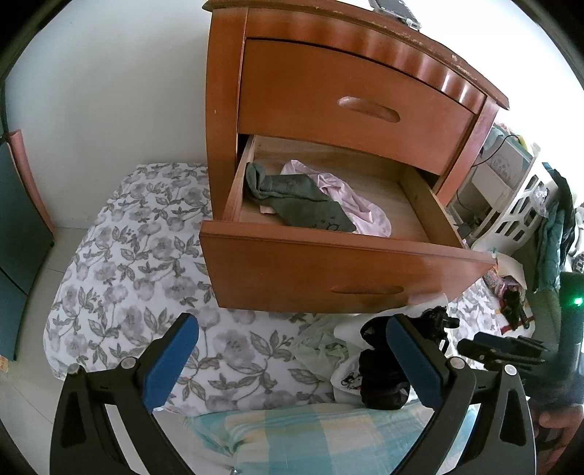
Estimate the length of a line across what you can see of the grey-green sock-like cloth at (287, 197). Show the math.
Real size: about 14.3 cm
Edge pixels: (247, 188), (343, 210)
Apparent size = sqrt((343 - 247)^2 + (210 - 188)^2) = 98 px
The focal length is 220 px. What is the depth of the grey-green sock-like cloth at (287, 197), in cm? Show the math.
Distance from the camera = focal length * real size / apparent size = 220 * 14.3 / 98 = 32.1 cm
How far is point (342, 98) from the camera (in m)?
0.26
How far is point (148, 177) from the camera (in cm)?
62.1
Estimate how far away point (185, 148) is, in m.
0.67
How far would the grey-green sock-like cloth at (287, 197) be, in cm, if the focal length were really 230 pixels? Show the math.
Distance from the camera = focal length * real size / apparent size = 230 * 14.3 / 98 = 33.6 cm
